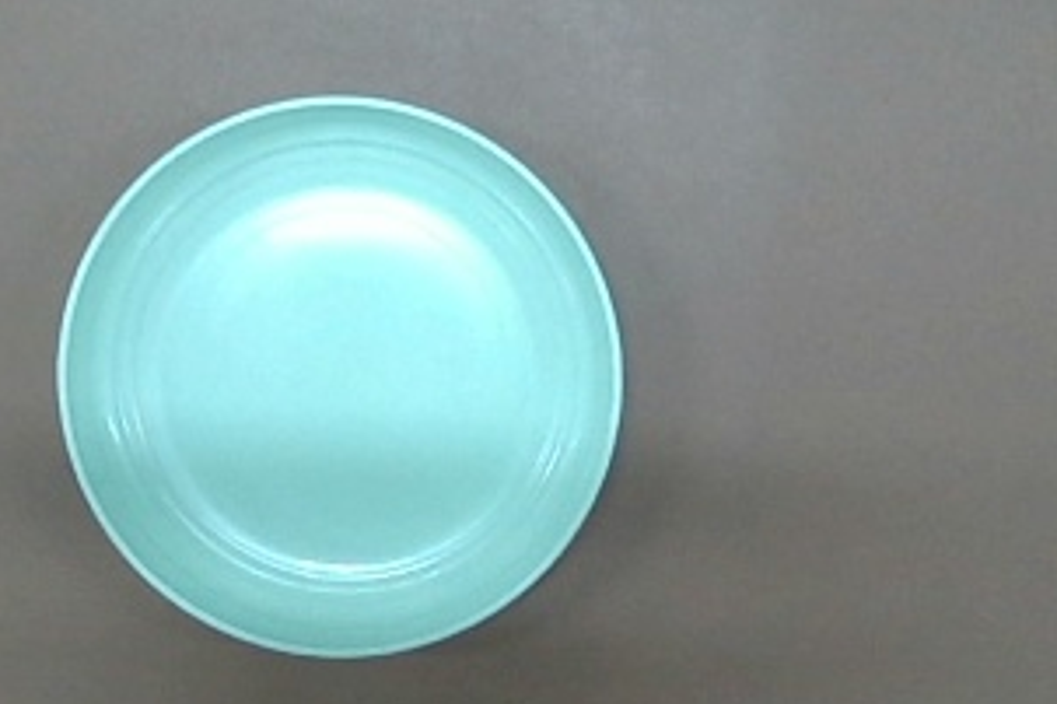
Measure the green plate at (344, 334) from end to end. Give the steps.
Physical size ~ 19.7 cm
Edges: (61, 378), (621, 378)
Size in pixels = 621 - 61 = 560 px
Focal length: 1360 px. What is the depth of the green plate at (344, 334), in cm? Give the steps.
Distance = focal length * physical size / size in pixels = 1360 * 19.7 / 560 = 47.8 cm
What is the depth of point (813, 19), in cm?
48.7
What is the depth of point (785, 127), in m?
0.491
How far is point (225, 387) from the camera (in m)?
0.496
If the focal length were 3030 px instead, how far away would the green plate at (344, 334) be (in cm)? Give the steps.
Distance = focal length * physical size / size in pixels = 3030 * 19.7 / 560 = 106.6 cm
